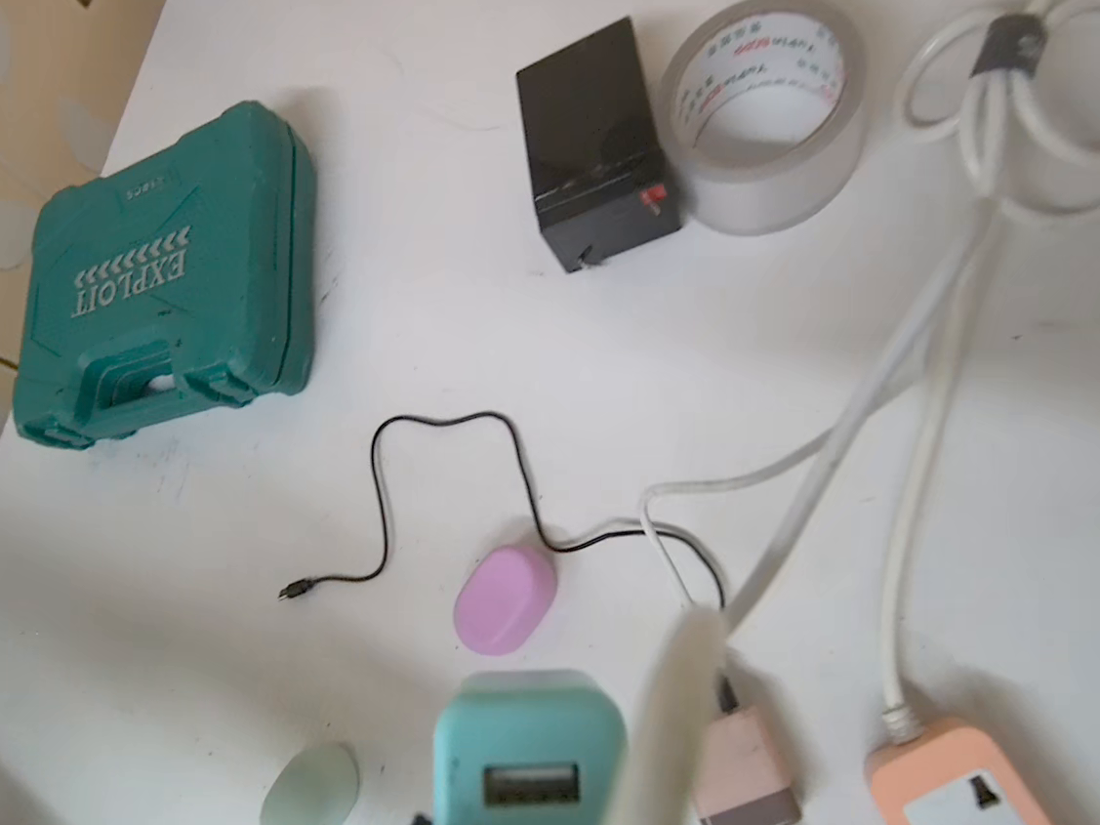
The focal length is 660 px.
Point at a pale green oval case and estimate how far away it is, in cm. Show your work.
Pixel: (308, 799)
Opposite edges: (278, 775), (344, 822)
Apparent size = √((344 - 278)² + (822 - 775)²) = 81 px
Physical size ≈ 4.9 cm
Depth = focal length · physical size / apparent size = 660 · 4.9 / 81 = 39.9 cm
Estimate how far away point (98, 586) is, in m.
0.497
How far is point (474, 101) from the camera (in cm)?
44.3
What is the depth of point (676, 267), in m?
0.361
